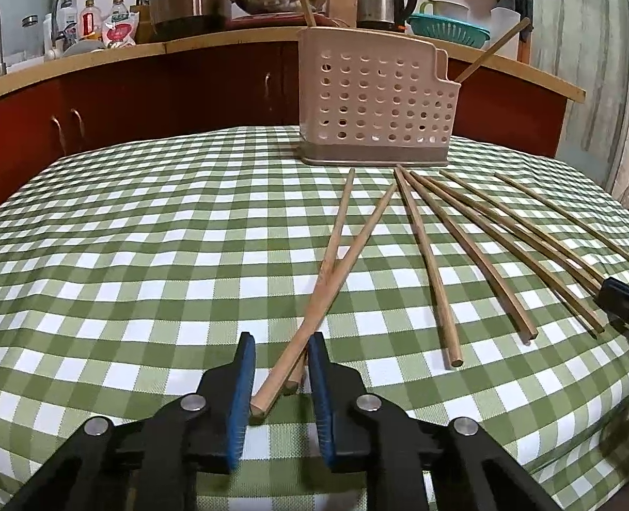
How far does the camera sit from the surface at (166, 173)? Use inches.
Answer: 12 inches
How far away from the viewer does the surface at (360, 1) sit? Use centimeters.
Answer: 72 centimeters
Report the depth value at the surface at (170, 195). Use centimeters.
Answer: 26 centimeters
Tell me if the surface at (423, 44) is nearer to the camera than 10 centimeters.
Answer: no
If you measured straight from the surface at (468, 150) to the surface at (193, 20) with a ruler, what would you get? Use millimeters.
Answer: 896 millimeters
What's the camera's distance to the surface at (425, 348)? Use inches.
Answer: 6 inches
